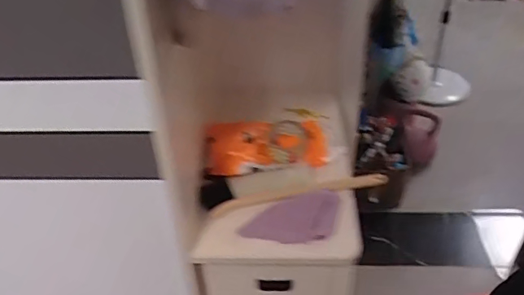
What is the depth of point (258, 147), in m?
1.086
